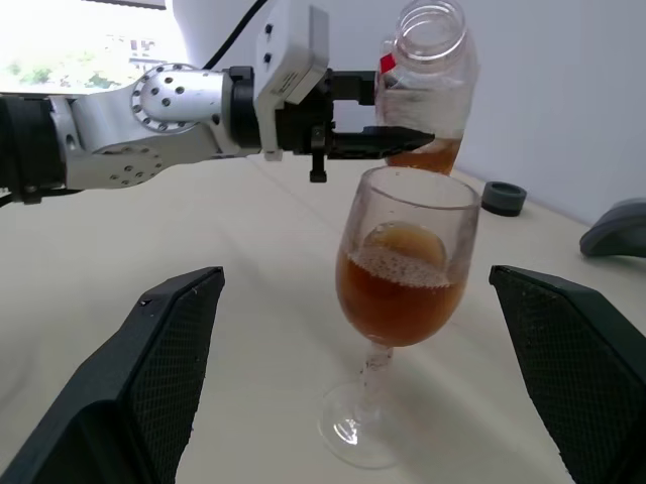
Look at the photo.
> Depth estimate for the spot at pixel (454, 184), please.
204 millimeters
> Tell me the distance between the camera and the spot at pixel (91, 376).
60 millimeters
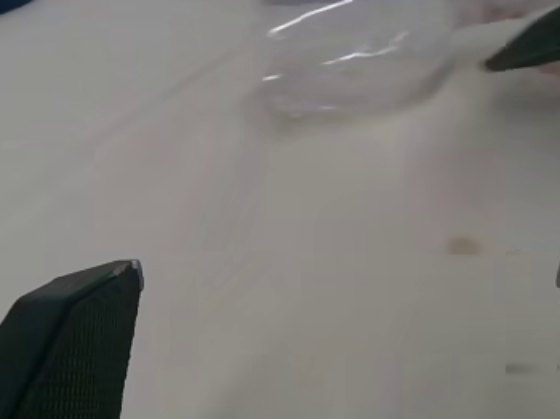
> Depth estimate for the spot at pixel (26, 346), please.
69 millimeters
> Tell me the distance between the camera and the spot at pixel (530, 34).
246 millimeters
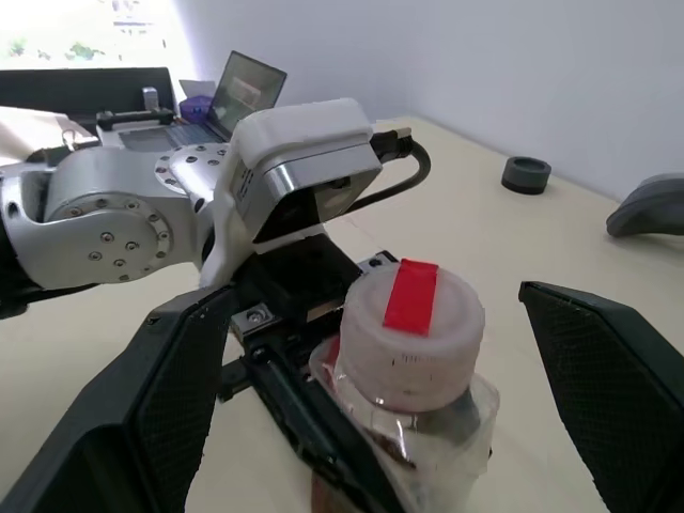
> Depth estimate for the spot at pixel (423, 313), please.
112 millimeters
> Tell me the distance between the camera and the spot at pixel (282, 164).
123 millimeters
